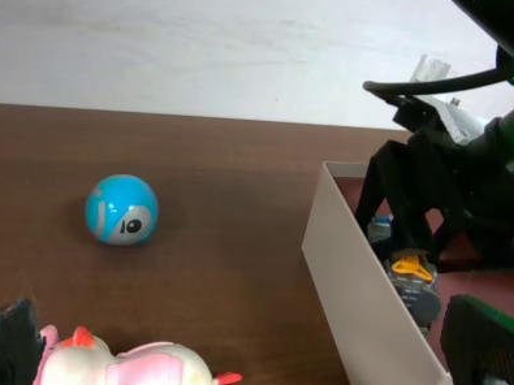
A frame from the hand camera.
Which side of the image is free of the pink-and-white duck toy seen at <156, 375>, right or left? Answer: Right
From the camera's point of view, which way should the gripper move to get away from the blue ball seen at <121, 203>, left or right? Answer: Right
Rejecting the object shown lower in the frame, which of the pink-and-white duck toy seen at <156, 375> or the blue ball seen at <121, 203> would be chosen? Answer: The blue ball
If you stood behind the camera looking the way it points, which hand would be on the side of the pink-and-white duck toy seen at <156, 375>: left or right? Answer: Left
